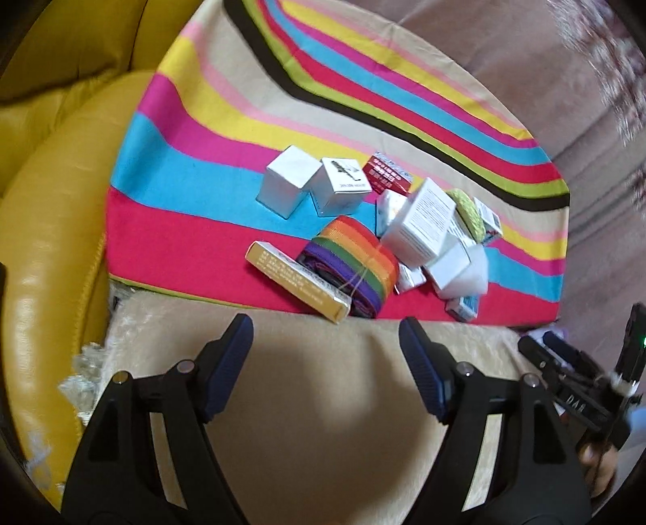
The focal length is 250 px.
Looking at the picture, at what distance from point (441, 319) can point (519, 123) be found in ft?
2.411

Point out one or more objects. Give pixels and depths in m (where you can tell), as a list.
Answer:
- rainbow roll (351,259): 0.175 m
- red box (386,172): 0.249 m
- striped cloth (194,169): 0.194 m
- yellow leather sofa (45,202)
- beige cushion (323,423)
- yellow box (297,280): 0.158 m

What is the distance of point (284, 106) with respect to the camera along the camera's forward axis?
0.935 ft

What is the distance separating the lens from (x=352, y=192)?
199 millimetres

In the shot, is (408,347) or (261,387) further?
(261,387)

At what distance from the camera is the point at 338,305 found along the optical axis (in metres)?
0.155

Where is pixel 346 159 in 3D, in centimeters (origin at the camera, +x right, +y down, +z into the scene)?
(1.8, -8.5, 21.2)

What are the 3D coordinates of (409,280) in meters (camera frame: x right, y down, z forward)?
(0.069, 0.022, 0.201)

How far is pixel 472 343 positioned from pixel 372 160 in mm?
225

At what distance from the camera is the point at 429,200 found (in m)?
0.196

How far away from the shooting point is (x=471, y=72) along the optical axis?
45.2cm

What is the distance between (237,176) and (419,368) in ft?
0.678

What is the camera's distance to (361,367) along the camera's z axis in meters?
0.155

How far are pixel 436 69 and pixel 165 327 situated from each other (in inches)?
27.58

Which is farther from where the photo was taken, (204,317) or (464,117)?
(464,117)

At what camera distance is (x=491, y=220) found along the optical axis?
293mm

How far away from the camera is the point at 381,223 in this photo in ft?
0.762

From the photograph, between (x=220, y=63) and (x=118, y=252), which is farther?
(x=220, y=63)
